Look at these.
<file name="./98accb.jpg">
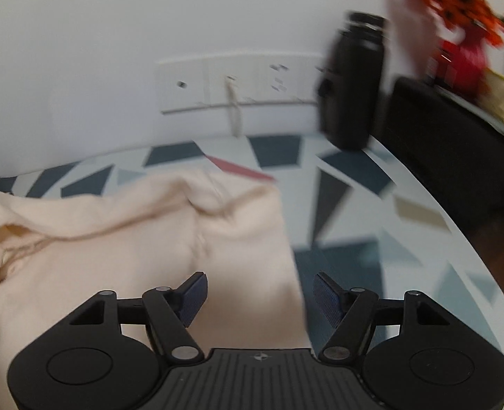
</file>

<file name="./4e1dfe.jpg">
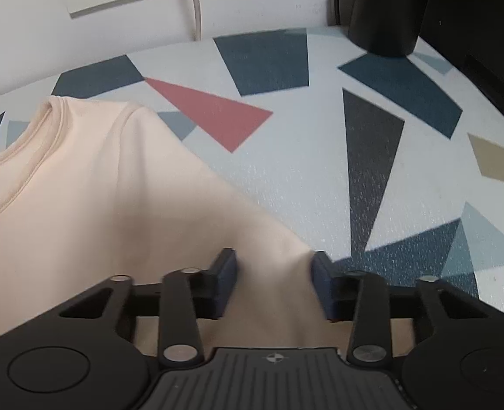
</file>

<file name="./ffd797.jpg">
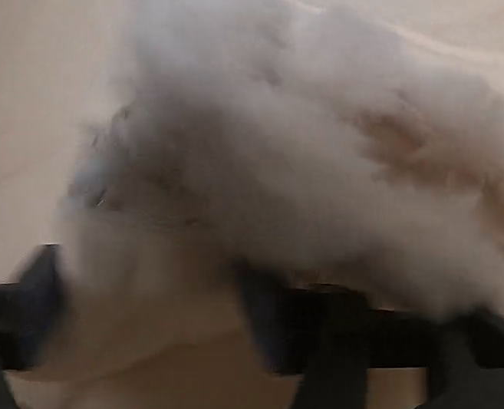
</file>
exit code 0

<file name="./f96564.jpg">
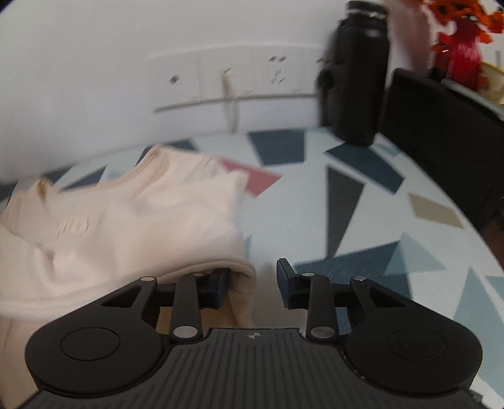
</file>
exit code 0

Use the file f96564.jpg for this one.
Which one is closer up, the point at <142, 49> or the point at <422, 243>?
The point at <422, 243>, I think.
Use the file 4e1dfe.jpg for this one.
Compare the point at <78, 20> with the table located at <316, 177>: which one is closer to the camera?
The table located at <316, 177> is in front.
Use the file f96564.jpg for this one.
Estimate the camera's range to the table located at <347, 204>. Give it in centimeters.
About 25 cm from the camera.
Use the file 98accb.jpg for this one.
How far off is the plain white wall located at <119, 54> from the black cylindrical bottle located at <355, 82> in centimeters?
Roughly 40 cm.
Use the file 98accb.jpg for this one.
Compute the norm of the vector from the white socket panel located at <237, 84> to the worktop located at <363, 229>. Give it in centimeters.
Around 32 cm.
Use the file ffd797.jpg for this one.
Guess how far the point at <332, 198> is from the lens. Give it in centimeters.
Depth: 9 cm.
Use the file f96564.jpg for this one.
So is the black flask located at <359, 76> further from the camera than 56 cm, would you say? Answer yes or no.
no
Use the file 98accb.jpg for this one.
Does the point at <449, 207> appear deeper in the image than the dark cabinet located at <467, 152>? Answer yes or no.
yes
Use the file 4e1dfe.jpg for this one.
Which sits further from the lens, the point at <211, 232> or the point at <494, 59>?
The point at <494, 59> is deeper.
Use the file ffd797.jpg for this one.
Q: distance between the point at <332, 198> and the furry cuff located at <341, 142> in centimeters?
The distance is about 1 cm.
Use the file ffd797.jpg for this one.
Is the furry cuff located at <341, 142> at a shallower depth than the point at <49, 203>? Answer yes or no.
yes
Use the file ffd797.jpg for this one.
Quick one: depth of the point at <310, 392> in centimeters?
I'd estimate 7 cm.
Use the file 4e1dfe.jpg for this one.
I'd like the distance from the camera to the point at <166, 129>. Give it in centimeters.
Estimated at 21 cm.
